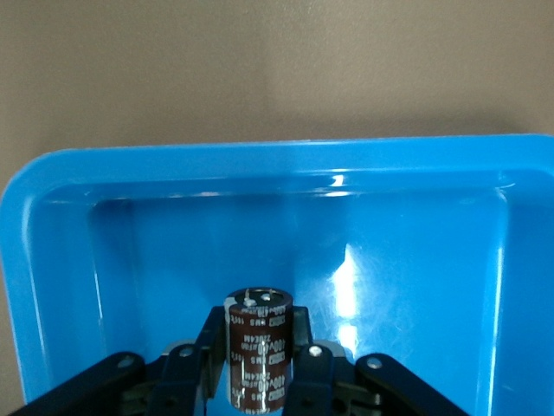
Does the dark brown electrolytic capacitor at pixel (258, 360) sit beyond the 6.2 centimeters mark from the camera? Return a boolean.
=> True
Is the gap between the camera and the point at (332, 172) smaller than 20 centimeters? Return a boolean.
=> True
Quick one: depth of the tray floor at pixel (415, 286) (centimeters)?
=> Approx. 17.7 centimeters
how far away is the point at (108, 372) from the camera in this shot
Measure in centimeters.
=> Approx. 10.7 centimeters
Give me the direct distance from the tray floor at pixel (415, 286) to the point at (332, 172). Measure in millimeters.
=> Approx. 86 millimeters
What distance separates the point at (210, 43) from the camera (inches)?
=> Approx. 6.2 inches
